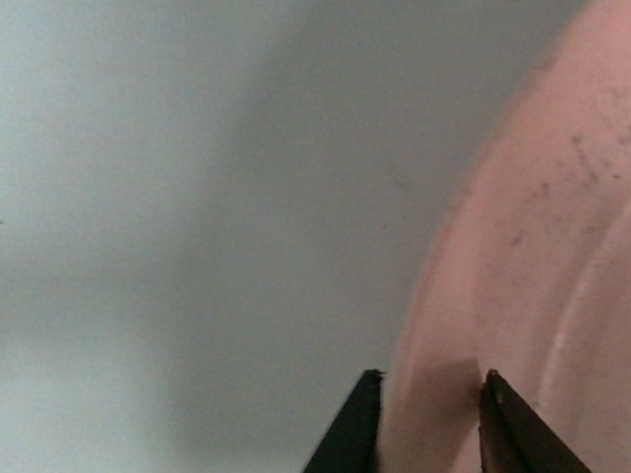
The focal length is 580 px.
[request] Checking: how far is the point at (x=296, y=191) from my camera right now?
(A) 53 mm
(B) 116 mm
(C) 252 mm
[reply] B
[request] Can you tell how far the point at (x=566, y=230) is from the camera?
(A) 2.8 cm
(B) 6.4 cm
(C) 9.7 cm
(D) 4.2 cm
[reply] C
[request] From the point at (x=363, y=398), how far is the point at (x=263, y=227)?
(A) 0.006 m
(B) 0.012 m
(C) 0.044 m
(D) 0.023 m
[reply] C
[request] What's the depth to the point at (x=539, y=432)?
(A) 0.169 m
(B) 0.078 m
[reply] B
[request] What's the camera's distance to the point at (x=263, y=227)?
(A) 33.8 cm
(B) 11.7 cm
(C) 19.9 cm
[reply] B
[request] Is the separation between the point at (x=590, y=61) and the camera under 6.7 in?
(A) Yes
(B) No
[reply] A
